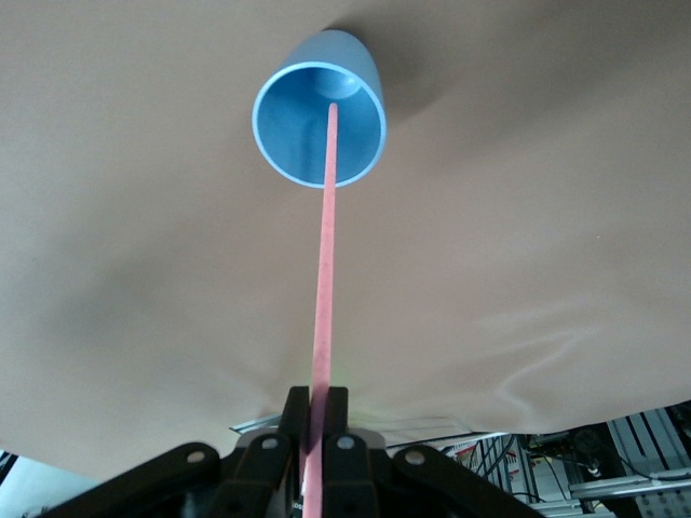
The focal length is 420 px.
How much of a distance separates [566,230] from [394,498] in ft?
1.24

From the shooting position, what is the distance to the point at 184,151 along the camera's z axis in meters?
0.38

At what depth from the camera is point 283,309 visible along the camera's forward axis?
20.83 inches

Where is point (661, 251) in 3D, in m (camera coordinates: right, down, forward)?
(0.321, -0.009, 0.424)

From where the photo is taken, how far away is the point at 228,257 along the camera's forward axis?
0.47 m

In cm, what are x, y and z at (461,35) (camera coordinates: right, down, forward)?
(8.1, -16.1, 29.6)

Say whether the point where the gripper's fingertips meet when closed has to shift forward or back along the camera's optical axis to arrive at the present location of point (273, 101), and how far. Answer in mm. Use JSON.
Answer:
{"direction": "forward", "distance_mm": 99}

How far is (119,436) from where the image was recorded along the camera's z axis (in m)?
0.86

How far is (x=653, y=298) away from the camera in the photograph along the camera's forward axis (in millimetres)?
473

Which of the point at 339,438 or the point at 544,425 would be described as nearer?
the point at 339,438

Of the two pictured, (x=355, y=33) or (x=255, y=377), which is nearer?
(x=355, y=33)

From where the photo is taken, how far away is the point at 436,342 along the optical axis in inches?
22.01

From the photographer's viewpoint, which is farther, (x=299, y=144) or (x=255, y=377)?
(x=255, y=377)

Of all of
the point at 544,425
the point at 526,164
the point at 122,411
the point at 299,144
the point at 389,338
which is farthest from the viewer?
the point at 122,411

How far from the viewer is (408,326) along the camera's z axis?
53.8 cm

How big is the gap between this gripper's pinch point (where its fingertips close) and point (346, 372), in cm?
47.6

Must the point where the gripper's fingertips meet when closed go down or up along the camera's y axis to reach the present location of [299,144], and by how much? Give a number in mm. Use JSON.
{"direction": "up", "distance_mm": 140}

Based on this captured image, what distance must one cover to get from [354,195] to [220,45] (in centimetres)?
16.8

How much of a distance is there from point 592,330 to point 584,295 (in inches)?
2.97

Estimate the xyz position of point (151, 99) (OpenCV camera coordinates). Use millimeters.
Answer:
(-164, -134, 345)

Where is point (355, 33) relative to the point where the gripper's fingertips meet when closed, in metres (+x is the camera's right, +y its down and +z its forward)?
(0.016, -0.224, 0.137)

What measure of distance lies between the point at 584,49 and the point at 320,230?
0.27 metres

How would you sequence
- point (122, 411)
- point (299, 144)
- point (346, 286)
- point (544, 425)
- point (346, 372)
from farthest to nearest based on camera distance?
point (122, 411) → point (544, 425) → point (346, 372) → point (346, 286) → point (299, 144)

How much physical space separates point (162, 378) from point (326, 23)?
23.49 inches

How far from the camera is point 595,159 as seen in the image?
1.171ft

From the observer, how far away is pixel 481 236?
42.5 centimetres

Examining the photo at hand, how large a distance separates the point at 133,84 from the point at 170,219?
0.14 metres
